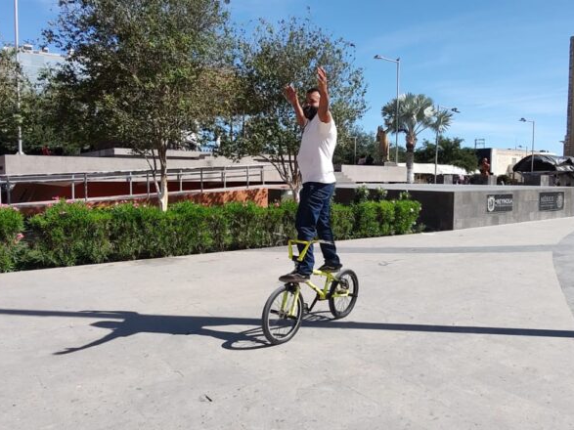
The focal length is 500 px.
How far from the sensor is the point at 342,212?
11.3m

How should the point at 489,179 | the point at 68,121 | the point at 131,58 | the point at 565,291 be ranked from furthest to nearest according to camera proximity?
1. the point at 489,179
2. the point at 68,121
3. the point at 131,58
4. the point at 565,291

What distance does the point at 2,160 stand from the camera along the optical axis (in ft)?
65.0

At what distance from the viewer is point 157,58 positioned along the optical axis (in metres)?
13.5

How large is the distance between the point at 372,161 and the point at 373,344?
39.5m

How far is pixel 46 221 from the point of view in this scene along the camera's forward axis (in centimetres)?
779

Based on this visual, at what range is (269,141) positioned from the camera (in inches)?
637

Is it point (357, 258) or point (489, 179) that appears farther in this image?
point (489, 179)

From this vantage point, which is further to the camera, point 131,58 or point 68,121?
point 68,121

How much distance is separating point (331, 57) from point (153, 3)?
5.55 meters

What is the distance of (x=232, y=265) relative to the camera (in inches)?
318

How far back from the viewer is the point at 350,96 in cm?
1670

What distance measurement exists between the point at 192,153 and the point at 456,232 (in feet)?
63.6

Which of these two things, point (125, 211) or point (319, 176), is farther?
point (125, 211)

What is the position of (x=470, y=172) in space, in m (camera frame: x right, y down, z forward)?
(26.68, -6.17, 71.44)

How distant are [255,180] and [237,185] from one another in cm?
140

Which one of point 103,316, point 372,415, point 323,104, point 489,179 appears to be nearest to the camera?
point 372,415

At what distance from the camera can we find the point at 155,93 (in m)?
13.4

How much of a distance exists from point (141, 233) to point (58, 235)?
1245mm

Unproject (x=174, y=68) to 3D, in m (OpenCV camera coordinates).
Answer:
(-2.91, -3.81, 13.37)

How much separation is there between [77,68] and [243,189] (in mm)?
6884

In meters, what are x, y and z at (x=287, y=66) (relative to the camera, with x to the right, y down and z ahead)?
(0.04, -4.57, 15.58)

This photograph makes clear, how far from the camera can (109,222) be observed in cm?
825
